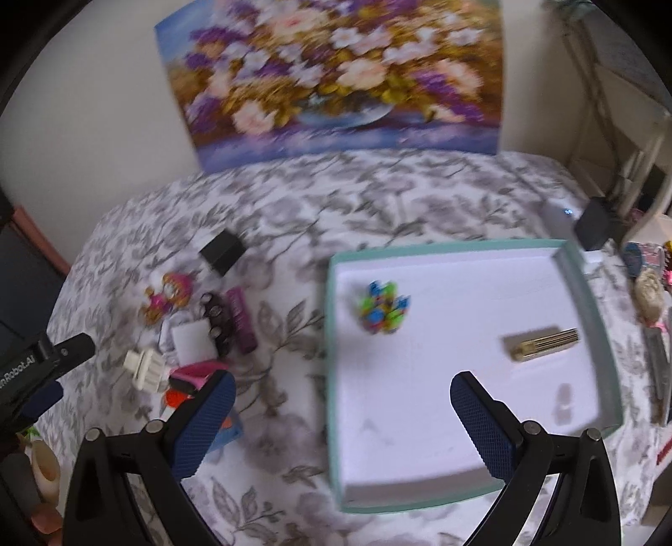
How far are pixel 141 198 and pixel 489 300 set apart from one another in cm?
77.8

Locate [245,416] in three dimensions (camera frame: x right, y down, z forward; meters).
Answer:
(-0.090, 0.114, 0.214)

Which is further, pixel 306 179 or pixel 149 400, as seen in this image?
pixel 306 179

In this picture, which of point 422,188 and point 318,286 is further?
point 422,188

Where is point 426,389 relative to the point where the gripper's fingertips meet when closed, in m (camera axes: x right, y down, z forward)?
(0.072, 0.044, 0.073)

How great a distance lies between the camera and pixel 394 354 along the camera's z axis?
0.22m

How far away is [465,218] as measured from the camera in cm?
29.4

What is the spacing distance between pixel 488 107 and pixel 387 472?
0.52 meters

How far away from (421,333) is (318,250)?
0.15 meters

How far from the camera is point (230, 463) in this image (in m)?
0.19

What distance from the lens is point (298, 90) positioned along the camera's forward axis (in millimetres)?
323

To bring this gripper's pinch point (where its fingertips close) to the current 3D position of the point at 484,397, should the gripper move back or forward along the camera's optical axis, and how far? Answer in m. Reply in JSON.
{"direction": "back", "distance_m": 0.050}

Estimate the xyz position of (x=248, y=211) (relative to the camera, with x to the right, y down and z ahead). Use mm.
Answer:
(-138, -127, 355)

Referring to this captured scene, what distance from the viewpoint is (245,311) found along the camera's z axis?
264 millimetres

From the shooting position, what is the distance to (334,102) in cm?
33.7

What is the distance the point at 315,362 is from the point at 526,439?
7.72 inches

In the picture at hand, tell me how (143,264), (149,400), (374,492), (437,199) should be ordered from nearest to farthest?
(374,492) → (149,400) → (437,199) → (143,264)

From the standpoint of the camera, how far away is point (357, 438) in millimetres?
191

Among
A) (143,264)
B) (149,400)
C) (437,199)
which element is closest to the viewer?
(149,400)

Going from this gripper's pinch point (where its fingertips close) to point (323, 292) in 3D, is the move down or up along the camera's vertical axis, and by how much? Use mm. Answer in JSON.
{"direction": "up", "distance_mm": 39}

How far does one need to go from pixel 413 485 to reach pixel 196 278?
34.2 cm

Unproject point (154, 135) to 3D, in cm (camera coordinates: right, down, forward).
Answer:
(-44.0, -38.0, 40.1)

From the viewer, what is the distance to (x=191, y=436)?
65 mm

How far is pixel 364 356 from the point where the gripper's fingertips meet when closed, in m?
0.10

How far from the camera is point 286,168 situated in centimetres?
40.8

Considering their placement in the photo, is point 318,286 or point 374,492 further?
point 318,286

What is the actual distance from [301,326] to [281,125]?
35.8 centimetres
